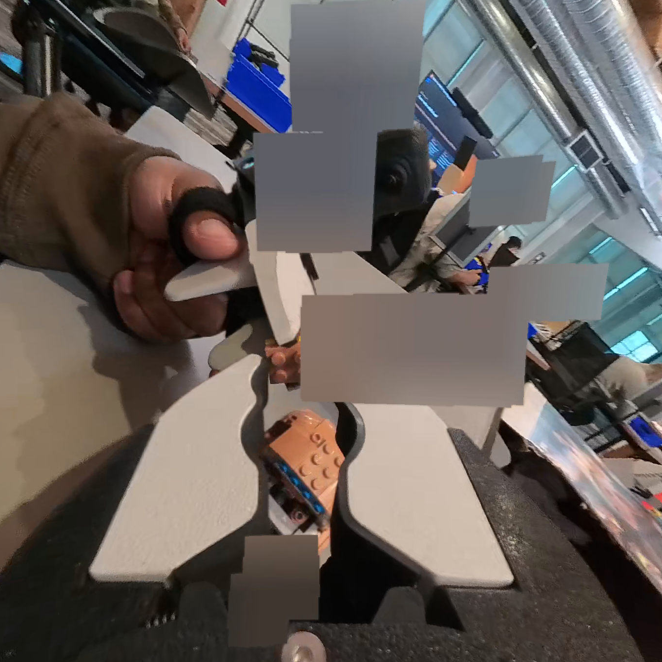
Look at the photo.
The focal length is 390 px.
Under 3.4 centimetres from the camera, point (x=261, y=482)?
no

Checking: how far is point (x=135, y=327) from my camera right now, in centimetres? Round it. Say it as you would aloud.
twenty-two centimetres

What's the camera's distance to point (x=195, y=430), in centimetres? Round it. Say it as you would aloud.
nine centimetres

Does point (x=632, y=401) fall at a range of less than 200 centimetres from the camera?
no

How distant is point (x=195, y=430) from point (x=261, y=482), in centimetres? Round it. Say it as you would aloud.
two centimetres

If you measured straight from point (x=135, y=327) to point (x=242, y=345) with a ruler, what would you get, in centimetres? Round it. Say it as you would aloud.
seven centimetres

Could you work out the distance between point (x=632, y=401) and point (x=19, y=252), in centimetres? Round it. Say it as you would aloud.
four hundred thirty-one centimetres

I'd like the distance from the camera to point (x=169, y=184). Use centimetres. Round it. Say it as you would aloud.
twenty-one centimetres

